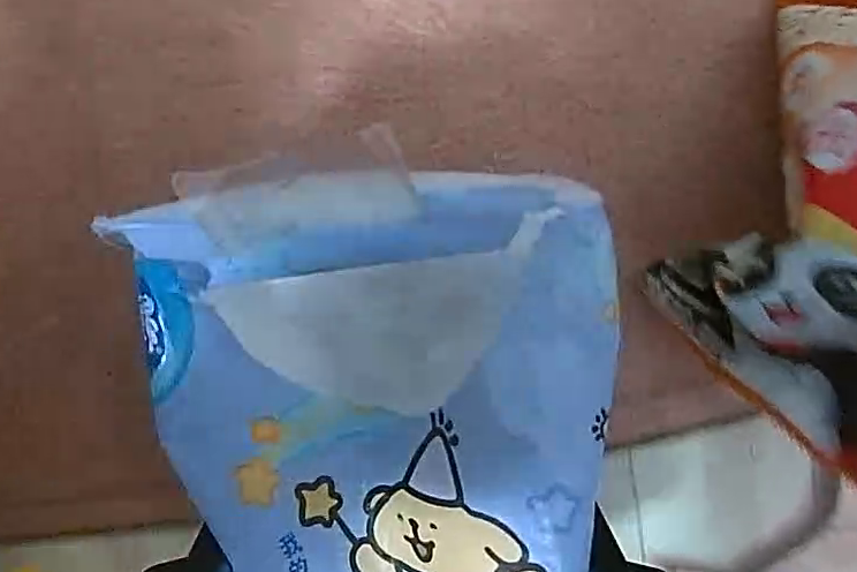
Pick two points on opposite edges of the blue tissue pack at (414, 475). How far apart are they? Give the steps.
Physical size: about 5.5 cm
Endpoints: (180, 483), (599, 469)
Size in the image = sqrt((599 - 180)^2 + (483 - 469)^2) = 419 px
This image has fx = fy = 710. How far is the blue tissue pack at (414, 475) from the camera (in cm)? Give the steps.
Depth = focal length * physical size / size in the image = 710 * 5.5 / 419 = 9.3 cm
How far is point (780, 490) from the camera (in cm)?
14.9
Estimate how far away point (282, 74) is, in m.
0.134
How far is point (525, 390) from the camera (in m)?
0.086
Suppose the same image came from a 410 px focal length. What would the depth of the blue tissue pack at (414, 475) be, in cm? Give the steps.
Depth = focal length * physical size / size in the image = 410 * 5.5 / 419 = 5.4 cm
